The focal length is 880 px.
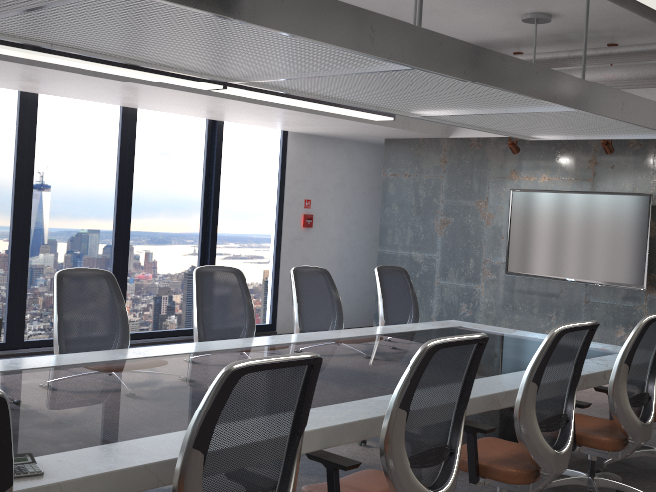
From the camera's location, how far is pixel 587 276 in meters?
9.01

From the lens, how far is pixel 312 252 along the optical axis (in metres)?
11.5

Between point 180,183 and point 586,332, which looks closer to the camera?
point 586,332

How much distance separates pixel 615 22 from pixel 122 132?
5108mm

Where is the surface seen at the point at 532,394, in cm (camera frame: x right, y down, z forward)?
(92, 67, 397)

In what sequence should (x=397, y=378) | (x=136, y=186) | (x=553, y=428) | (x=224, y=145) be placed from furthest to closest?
1. (x=224, y=145)
2. (x=136, y=186)
3. (x=397, y=378)
4. (x=553, y=428)

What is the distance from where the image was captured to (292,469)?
2.90m

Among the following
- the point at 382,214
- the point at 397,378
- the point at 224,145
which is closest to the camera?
the point at 397,378

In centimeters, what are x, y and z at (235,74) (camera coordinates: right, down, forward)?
(-51, -94, 482)

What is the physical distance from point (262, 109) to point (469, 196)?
287 centimetres

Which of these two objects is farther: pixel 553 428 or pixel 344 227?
pixel 344 227

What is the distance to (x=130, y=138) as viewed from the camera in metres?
9.50

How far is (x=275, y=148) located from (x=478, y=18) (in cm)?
397

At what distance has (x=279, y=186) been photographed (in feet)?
36.2

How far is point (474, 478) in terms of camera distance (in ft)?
13.5

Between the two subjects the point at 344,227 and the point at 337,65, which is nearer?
the point at 337,65

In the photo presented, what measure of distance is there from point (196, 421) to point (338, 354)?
8.96 feet

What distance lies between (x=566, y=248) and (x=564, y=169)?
0.86 meters

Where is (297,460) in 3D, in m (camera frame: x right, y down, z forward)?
(-0.10, 0.70, 2.90)

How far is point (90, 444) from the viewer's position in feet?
10.1

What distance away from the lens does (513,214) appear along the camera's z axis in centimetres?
962

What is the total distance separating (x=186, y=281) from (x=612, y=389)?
6359mm

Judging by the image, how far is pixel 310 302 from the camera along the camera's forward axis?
21.3ft
